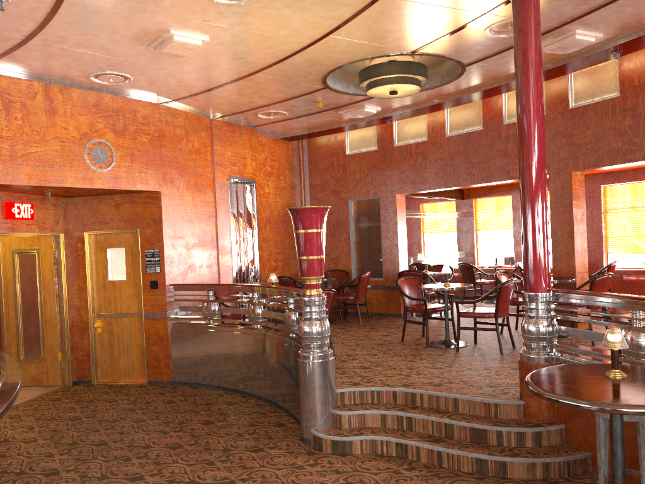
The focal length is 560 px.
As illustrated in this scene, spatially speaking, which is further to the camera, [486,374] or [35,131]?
[35,131]

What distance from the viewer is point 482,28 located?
16.8 ft

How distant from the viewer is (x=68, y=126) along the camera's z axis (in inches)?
242

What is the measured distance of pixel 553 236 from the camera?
23.9 ft

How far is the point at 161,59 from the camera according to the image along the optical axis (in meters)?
5.55

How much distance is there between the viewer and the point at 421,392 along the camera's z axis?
15.7ft

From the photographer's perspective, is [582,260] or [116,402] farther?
[582,260]

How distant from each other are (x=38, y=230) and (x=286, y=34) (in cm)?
398

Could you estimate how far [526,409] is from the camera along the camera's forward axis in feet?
14.3

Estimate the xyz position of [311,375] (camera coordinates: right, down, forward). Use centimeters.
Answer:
(-9, 107, 473)

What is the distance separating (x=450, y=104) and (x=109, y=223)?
193 inches

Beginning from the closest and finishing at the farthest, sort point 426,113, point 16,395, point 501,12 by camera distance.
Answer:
point 16,395 < point 501,12 < point 426,113

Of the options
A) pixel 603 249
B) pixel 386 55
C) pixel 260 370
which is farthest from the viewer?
pixel 603 249

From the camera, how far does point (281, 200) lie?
976cm

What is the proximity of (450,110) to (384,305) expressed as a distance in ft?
11.0

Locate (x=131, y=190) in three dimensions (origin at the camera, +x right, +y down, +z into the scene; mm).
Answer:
(-2302, -719, 6726)

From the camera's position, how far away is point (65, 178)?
6100 mm

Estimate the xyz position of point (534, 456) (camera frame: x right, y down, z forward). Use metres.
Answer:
(1.50, 1.46, 3.95)

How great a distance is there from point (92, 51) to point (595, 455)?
5.41 m

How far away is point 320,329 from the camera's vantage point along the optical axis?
4761 millimetres

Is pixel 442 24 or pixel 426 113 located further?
pixel 426 113

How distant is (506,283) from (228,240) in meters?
4.01

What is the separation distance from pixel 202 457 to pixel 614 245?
786cm
